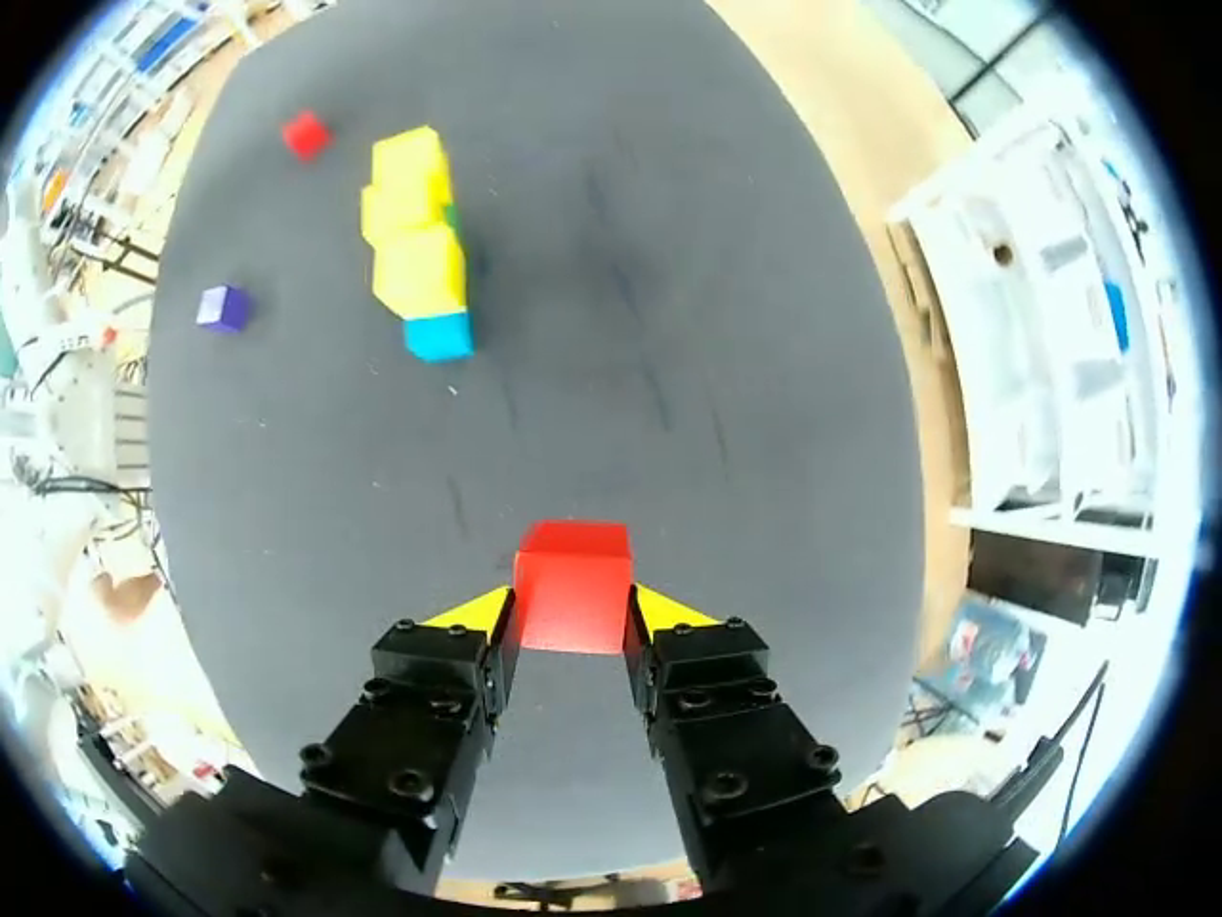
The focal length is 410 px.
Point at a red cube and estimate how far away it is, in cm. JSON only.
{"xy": [569, 583], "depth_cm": 9.8}
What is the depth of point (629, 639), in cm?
9.3
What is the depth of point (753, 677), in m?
0.07
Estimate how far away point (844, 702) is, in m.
0.24
